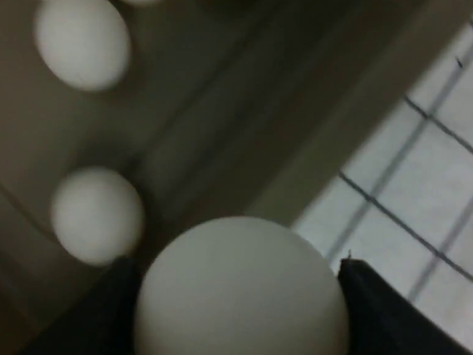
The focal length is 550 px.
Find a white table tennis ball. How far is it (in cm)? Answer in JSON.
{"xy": [242, 312], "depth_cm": 9.5}
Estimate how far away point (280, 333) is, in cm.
9.3
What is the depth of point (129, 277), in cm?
10.4
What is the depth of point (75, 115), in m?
0.246
